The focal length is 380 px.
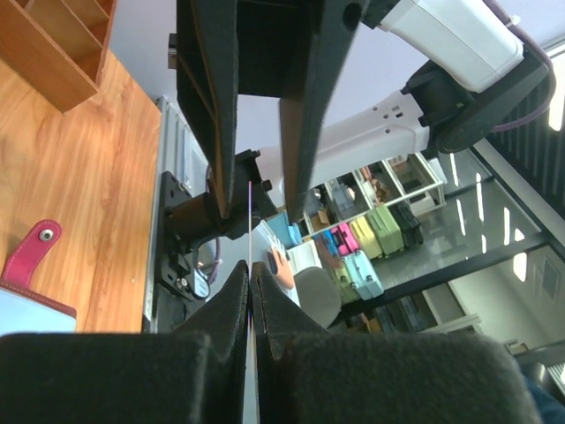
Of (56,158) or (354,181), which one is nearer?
(56,158)

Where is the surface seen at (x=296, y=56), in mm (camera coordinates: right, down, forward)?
(6, -70, 174)

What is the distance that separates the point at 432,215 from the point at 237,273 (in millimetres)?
4662

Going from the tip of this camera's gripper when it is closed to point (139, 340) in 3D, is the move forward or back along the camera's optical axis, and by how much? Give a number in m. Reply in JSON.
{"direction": "back", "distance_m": 0.116}

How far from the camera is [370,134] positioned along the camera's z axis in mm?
439

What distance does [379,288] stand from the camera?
13.617 ft

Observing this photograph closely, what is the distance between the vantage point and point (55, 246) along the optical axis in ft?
1.000

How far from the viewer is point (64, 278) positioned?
30.2 centimetres

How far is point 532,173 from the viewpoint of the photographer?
4116mm

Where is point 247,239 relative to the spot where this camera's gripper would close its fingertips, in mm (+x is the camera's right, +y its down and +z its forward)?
(-63, 39, 659)

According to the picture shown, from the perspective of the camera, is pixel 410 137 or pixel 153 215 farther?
pixel 153 215

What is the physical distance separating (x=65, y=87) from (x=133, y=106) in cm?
19.2

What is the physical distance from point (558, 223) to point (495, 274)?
0.747m

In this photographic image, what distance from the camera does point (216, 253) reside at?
604mm

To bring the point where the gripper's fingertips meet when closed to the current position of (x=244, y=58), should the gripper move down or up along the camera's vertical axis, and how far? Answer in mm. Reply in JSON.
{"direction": "up", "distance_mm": 94}

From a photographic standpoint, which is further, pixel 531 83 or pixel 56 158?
pixel 531 83

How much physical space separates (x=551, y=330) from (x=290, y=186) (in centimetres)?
444.5

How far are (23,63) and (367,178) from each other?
4502mm

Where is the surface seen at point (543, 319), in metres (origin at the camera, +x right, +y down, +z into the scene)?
(2.458, 1.016, 3.742)

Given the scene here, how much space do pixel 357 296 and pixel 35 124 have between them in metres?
4.125

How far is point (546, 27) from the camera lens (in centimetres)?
77.2

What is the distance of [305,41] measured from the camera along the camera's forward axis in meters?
0.160

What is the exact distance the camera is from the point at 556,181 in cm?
381.5

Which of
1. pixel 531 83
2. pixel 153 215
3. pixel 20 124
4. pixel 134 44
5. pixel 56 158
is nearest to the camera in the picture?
pixel 20 124

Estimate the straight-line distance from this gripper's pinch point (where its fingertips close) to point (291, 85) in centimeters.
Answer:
8.6

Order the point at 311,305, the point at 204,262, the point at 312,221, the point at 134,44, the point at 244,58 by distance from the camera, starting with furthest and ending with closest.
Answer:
the point at 312,221 → the point at 311,305 → the point at 134,44 → the point at 204,262 → the point at 244,58

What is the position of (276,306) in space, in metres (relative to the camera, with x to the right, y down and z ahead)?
(-0.002, 0.023, 0.093)
